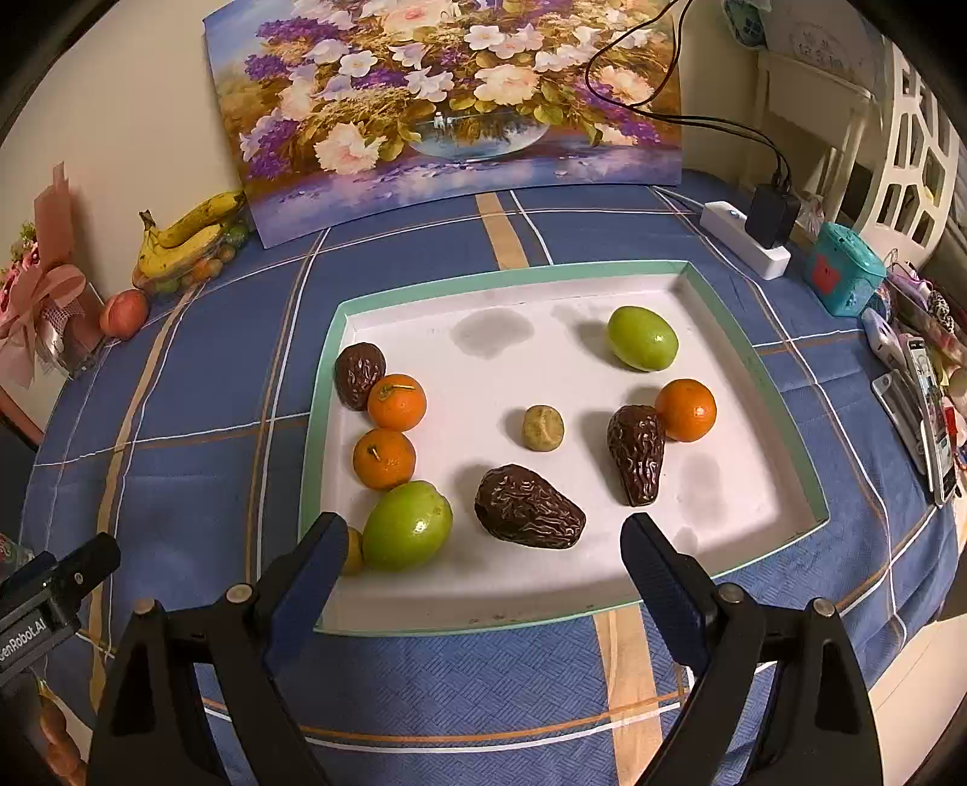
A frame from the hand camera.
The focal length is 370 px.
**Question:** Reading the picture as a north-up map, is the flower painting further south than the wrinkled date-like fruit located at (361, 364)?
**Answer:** No

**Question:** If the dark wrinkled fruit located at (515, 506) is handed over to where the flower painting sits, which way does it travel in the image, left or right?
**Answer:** Left

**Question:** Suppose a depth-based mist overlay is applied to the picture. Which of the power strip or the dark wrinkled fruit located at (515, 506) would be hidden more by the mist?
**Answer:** The power strip

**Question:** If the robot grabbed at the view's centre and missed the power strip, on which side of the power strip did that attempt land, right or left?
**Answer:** Left

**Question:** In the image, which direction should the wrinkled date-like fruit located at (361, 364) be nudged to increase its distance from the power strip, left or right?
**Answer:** Left

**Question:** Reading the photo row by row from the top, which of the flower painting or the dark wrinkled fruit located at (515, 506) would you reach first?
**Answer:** The flower painting

